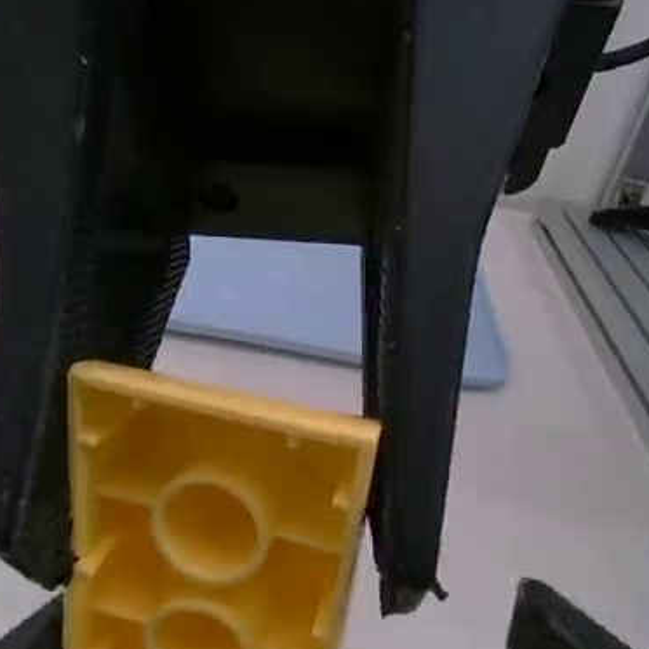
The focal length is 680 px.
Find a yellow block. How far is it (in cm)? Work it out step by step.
Location: (204, 580)
Edge pixels: (75, 555), (347, 606)
Span in the image = √((347 - 75)² + (606 - 555)²) = 277 px
Real span ≈ 3.0 cm
Depth = focal length × real span / span in the image = 680 × 3.0 / 277 = 7.4 cm
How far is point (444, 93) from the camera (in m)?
0.07
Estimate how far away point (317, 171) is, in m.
0.12
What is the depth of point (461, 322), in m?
0.07
